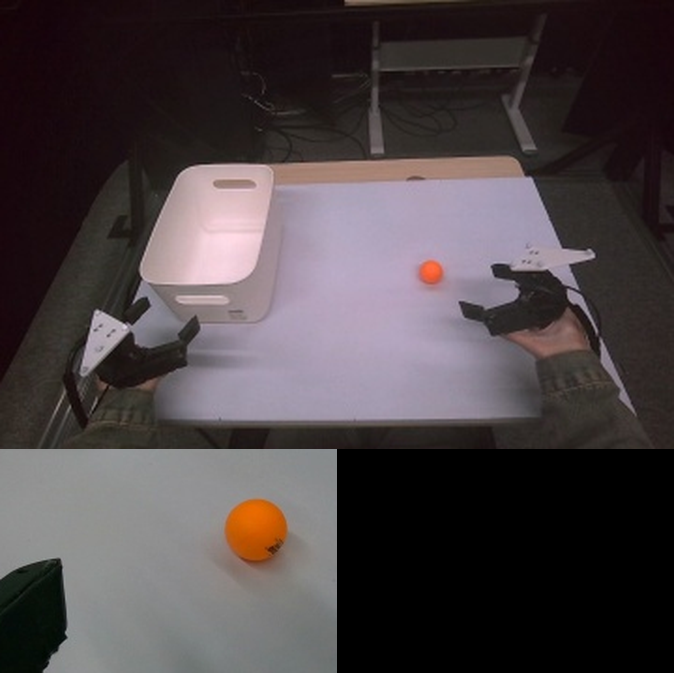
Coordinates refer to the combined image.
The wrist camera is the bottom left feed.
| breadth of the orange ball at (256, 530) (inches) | 1.5 |
